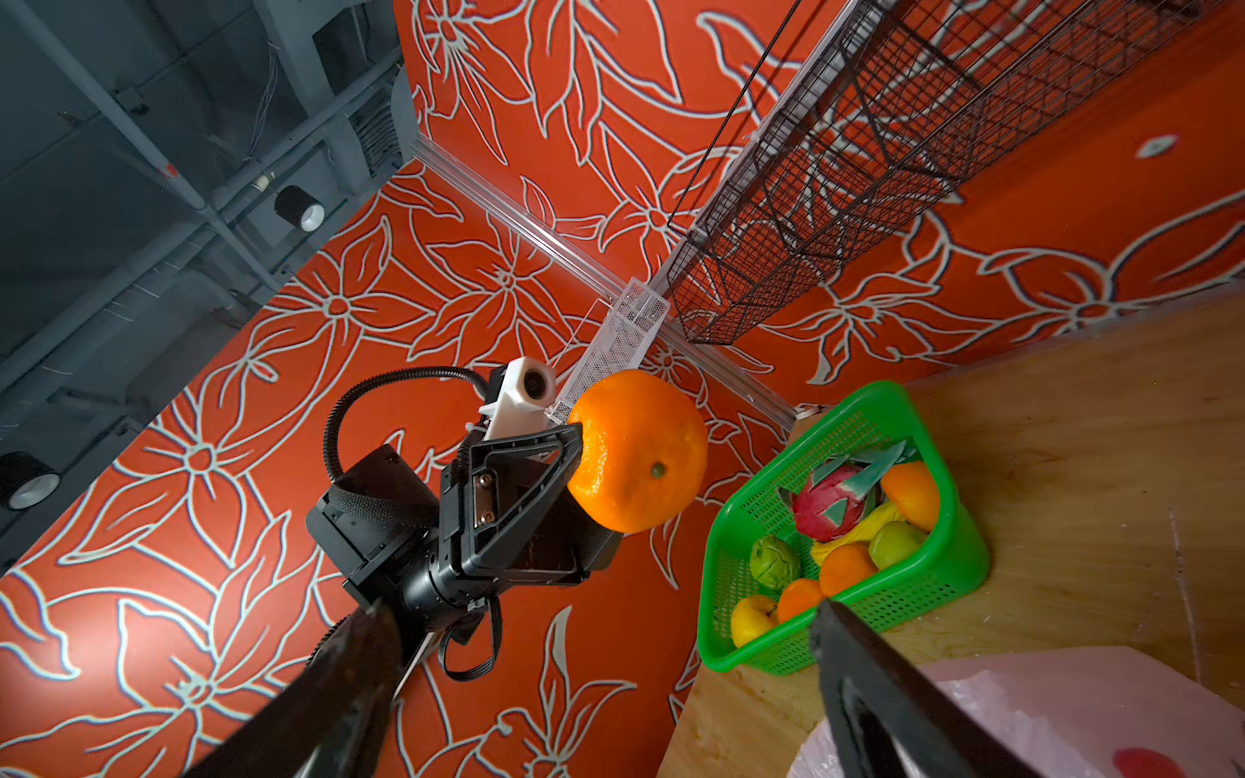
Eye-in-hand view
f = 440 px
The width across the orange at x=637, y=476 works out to 6 centimeters.
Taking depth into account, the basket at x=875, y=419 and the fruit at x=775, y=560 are 23 centimeters apart.
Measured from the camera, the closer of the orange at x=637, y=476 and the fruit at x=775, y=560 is the orange.
